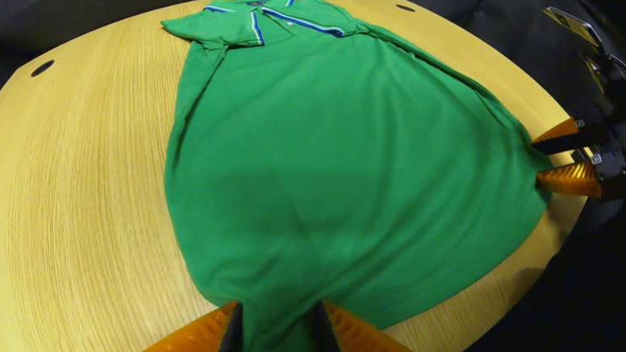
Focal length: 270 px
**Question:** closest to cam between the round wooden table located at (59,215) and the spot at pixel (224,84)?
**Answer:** I'd say the round wooden table located at (59,215).

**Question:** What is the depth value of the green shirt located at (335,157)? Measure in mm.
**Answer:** Around 175 mm.

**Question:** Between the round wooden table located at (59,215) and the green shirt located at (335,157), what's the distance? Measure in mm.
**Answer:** Just about 203 mm.

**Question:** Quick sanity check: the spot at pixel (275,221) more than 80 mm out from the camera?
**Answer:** Yes.

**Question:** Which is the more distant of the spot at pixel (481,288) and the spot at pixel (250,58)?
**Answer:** Farther: the spot at pixel (250,58)

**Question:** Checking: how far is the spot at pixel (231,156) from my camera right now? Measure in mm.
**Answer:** Around 166 mm.

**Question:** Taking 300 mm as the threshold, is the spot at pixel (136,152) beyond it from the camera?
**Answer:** No.

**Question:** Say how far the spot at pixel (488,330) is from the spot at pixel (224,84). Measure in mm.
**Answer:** approx 304 mm

